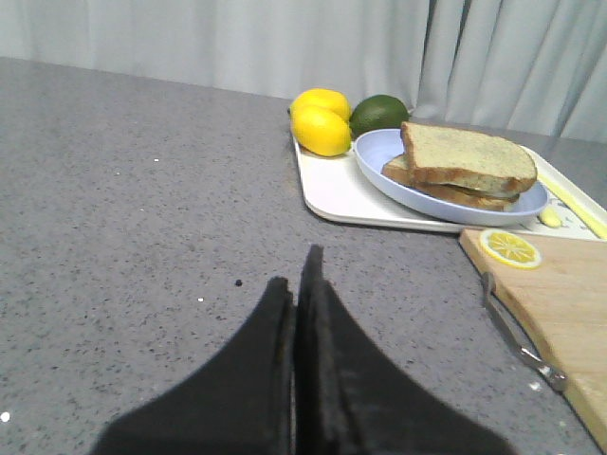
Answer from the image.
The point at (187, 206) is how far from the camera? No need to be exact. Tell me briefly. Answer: It's about 45 centimeters away.
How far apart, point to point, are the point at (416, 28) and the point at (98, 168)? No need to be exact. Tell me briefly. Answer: I'd say 52 centimeters.
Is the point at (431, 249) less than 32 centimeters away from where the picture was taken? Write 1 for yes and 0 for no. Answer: 0
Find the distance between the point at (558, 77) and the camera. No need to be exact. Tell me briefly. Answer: Maybe 81 centimeters.
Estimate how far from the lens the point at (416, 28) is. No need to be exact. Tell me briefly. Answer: Depth: 73 centimeters.
